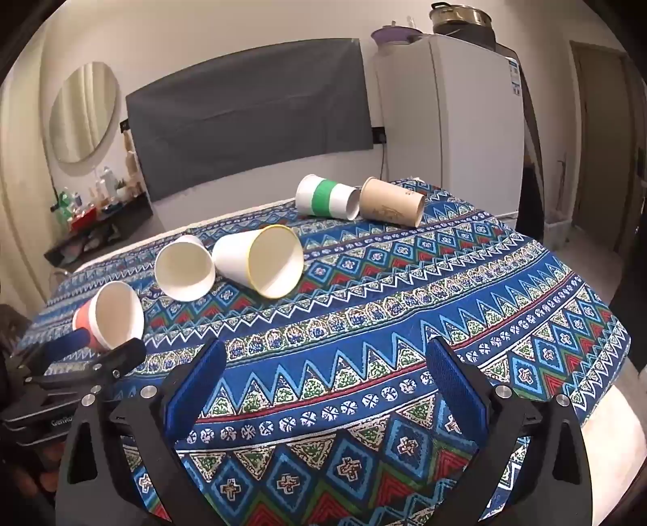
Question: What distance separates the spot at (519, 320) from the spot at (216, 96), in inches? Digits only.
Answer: 48.9

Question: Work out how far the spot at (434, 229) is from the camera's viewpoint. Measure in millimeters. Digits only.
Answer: 340

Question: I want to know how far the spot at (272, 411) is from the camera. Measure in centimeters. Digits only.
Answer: 15.0

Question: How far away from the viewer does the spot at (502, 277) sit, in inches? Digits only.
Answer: 9.0

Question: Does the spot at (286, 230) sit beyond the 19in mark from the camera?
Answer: No.

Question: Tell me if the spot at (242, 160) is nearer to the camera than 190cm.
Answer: Yes.

